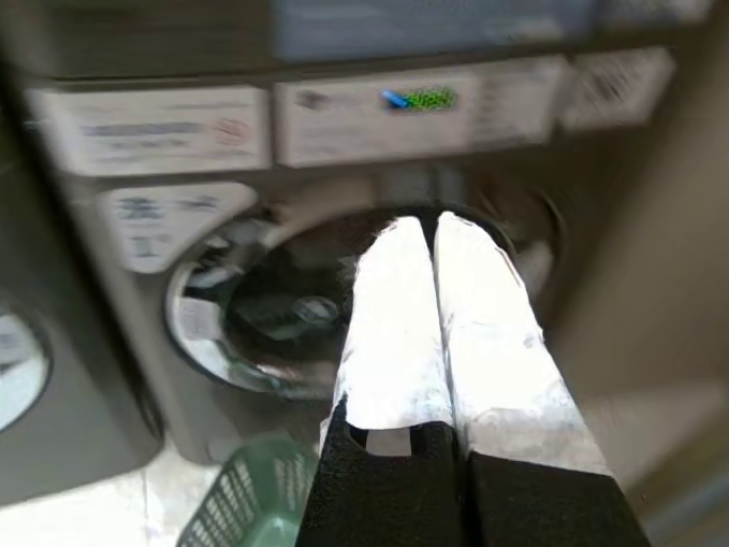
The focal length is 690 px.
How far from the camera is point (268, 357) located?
1046 mm

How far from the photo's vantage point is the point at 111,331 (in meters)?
1.008

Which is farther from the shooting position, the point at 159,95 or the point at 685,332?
the point at 685,332

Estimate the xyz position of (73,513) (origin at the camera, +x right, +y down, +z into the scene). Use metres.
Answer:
(-0.553, 0.455, 1.342)

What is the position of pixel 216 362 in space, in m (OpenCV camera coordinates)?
(-0.214, 0.128, 1.020)

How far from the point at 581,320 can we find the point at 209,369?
23.94 inches

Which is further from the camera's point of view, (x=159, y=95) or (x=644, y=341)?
(x=644, y=341)

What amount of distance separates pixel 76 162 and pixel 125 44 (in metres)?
0.157

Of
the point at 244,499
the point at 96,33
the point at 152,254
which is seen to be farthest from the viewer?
the point at 244,499

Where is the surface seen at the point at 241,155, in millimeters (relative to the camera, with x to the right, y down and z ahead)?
(-119, -115, 682)

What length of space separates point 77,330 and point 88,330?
1.7cm

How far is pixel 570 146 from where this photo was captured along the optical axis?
0.773 m

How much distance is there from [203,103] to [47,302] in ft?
1.316

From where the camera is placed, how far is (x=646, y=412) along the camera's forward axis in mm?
1539

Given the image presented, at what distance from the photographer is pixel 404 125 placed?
0.684m

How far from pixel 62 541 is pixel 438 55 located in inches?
45.69

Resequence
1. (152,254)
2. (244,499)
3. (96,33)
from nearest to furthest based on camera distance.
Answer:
1. (96,33)
2. (152,254)
3. (244,499)

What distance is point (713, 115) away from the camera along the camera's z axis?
781mm

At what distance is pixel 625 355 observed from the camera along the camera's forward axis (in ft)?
4.176

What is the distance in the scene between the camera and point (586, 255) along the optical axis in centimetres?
100.8

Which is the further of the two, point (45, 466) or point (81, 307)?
point (45, 466)

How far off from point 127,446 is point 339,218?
0.734m

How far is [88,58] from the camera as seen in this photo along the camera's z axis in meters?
0.567
